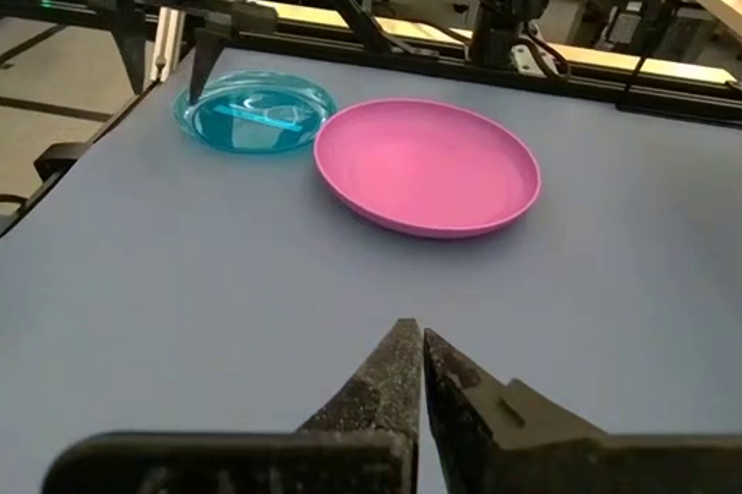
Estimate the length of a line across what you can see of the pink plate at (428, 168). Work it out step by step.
Real size ~ 19.0 cm
Edge pixels: (314, 146), (538, 191)
Size in pixels = sqrt((538 - 314)**2 + (191 - 146)**2) = 228 px
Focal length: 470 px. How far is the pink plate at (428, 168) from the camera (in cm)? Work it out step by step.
Distance = focal length * real size / size in pixels = 470 * 19.0 / 228 = 39.2 cm
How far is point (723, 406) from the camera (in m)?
0.280
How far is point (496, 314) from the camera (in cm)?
31.3
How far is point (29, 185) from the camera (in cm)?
165.6
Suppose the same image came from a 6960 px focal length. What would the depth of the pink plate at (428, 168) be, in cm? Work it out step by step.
Distance = focal length * real size / size in pixels = 6960 * 19.0 / 228 = 580.0 cm
